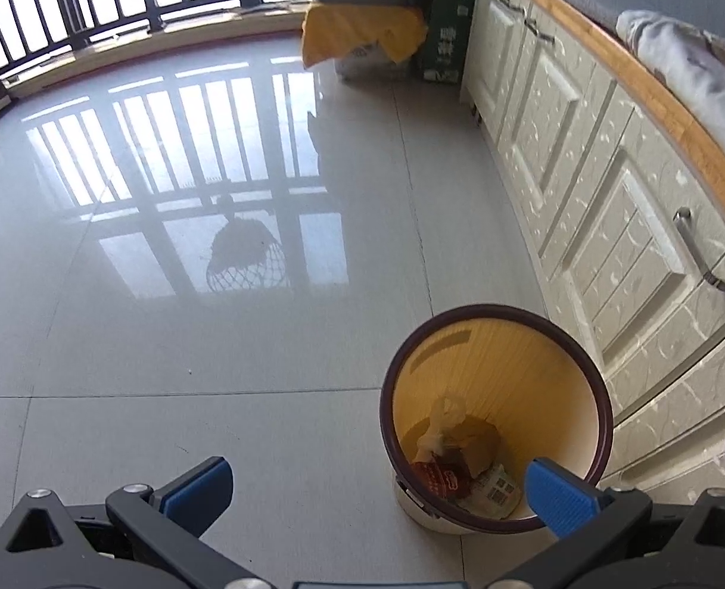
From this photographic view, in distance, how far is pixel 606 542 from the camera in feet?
0.21

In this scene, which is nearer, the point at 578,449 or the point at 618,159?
the point at 578,449

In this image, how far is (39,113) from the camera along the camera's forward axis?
4.736 ft

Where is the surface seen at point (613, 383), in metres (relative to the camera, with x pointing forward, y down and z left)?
(0.524, 0.111, -0.341)

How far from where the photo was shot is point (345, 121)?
1.18 meters

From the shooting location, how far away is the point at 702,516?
6.4 centimetres

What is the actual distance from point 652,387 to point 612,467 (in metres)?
0.15

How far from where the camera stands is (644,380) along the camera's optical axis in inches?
17.84

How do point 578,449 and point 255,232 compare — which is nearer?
point 578,449

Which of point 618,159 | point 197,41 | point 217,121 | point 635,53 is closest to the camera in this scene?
point 635,53

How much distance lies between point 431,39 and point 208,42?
1004mm

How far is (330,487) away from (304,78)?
1.26 metres

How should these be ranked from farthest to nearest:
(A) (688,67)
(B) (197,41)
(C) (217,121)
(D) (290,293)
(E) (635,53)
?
(B) (197,41) > (C) (217,121) > (D) (290,293) > (E) (635,53) > (A) (688,67)

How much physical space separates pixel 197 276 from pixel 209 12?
1437 mm

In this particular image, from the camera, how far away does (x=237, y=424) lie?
0.67m

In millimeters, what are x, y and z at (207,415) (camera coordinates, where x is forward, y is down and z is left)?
(683, 194, 259)

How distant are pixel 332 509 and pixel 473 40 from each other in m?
1.17

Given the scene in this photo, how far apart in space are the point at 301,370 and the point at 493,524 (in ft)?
1.48

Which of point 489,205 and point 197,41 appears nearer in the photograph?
point 489,205

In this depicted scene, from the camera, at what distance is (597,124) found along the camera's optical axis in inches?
21.28

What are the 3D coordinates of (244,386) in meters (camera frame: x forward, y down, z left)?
(0.716, 0.150, 0.199)

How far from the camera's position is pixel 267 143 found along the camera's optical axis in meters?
1.12

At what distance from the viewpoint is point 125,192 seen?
103.4 cm
